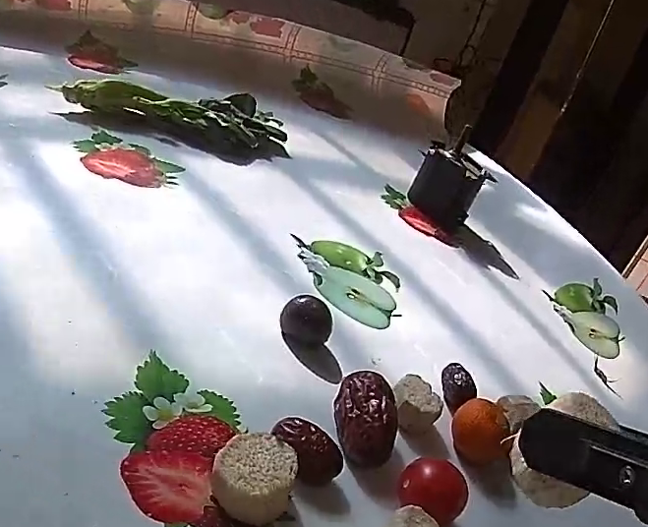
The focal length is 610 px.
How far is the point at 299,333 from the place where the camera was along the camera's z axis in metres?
0.304

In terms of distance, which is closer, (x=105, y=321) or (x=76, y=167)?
(x=105, y=321)

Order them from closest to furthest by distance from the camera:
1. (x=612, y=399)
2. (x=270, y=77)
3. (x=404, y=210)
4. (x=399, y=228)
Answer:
(x=612, y=399) < (x=399, y=228) < (x=404, y=210) < (x=270, y=77)

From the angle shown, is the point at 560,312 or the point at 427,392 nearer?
the point at 427,392

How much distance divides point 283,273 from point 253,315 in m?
0.053

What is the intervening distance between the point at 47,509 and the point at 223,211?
0.251 meters

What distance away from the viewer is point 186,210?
380 millimetres

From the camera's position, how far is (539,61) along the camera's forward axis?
57.10 inches

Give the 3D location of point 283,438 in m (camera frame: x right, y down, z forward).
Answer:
(-0.015, 0.069, 0.232)

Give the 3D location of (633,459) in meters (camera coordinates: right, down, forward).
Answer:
(0.092, 0.048, 0.152)

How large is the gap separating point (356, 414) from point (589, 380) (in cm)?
26.8

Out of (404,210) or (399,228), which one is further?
(404,210)

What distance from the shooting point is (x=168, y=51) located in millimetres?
659

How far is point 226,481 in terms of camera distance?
0.648 ft

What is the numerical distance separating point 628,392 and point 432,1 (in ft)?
4.270

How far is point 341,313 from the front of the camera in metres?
0.353

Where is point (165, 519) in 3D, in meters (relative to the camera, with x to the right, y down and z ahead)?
(-0.054, 0.090, 0.194)

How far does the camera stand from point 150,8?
643 millimetres

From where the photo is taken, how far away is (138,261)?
0.313 m

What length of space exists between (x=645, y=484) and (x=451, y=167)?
16.39 inches

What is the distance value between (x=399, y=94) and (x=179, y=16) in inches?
11.86

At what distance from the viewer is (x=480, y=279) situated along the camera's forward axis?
49.1 cm

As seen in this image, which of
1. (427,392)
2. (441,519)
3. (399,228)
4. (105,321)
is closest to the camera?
(441,519)
